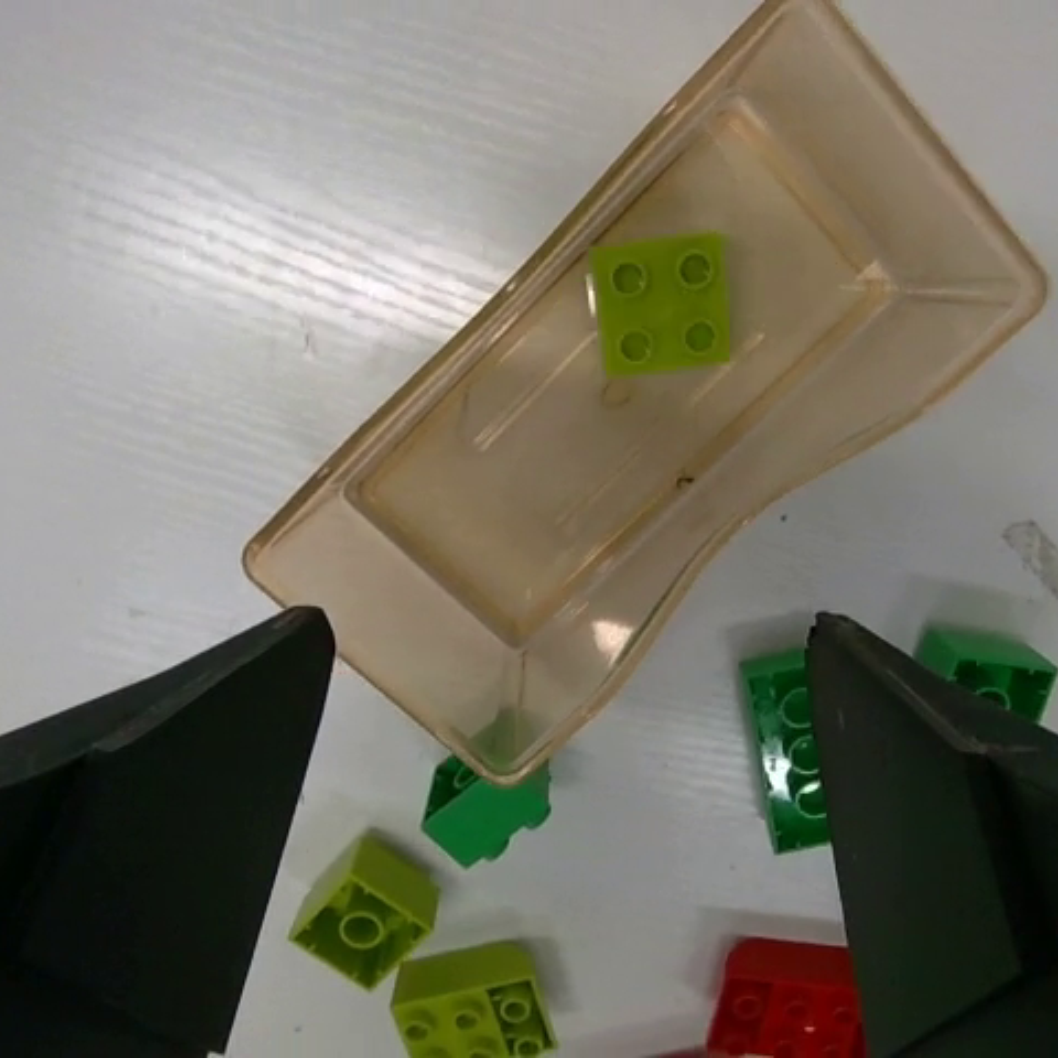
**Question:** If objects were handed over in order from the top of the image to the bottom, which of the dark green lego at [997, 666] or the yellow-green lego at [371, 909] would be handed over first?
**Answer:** the dark green lego

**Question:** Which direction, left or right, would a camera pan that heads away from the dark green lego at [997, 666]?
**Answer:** left

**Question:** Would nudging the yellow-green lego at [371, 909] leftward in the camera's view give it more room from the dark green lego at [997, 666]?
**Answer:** yes

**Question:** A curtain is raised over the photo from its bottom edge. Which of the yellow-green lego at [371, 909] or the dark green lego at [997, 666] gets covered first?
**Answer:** the yellow-green lego

